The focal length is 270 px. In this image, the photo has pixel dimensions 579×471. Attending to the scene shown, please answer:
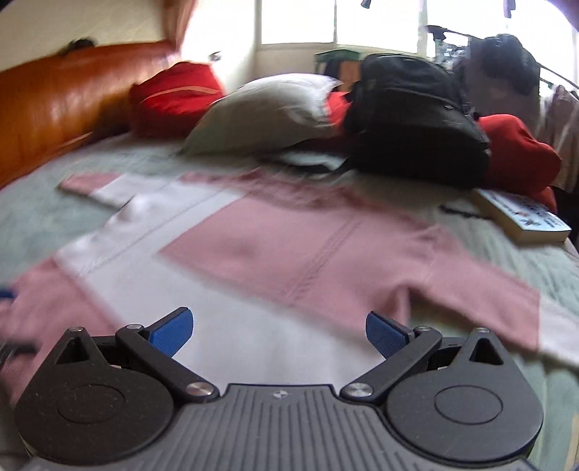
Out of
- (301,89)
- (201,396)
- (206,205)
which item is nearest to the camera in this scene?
(201,396)

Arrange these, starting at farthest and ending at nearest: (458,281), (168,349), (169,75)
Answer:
(169,75), (458,281), (168,349)

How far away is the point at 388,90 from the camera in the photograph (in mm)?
476

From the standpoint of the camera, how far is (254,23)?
203.6cm

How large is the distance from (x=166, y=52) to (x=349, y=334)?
189.7 centimetres

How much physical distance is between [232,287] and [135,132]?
3.723 feet

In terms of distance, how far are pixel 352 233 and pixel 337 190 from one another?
139 millimetres

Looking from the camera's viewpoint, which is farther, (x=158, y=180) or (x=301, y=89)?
(x=301, y=89)

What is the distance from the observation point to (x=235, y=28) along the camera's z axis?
182.7 centimetres

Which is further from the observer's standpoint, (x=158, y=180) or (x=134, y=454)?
(x=158, y=180)

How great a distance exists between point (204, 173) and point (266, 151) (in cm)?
19.2

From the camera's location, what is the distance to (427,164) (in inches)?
19.38

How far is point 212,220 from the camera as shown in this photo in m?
0.373

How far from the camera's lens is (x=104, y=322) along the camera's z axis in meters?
0.215

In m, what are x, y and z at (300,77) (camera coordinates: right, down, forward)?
(0.079, -0.653, 0.877)

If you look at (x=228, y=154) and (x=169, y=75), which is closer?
(x=228, y=154)

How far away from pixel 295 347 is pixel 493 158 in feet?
2.395

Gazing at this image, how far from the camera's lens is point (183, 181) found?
50.8cm

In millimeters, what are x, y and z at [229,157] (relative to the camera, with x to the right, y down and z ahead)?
(-134, -244, 680)

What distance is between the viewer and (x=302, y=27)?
1.933 metres

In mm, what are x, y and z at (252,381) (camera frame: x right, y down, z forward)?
(-21, 97, 180)

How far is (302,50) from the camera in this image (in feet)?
6.666

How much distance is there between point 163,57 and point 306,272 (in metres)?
1.780
